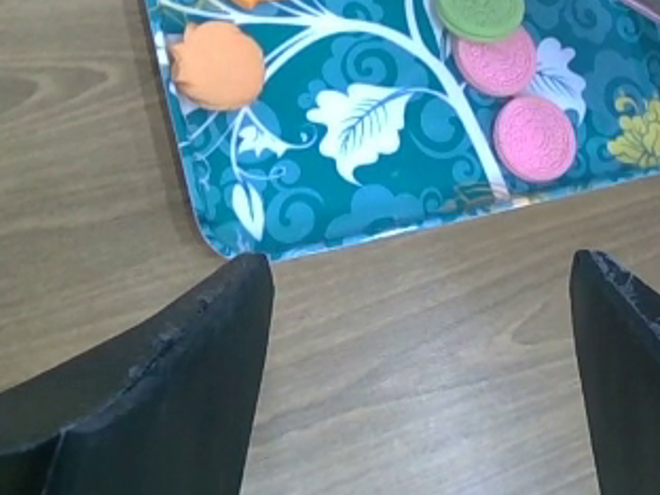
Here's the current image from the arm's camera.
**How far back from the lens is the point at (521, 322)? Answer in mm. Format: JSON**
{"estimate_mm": 388}

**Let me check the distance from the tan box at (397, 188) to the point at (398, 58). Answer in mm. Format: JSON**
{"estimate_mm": null}

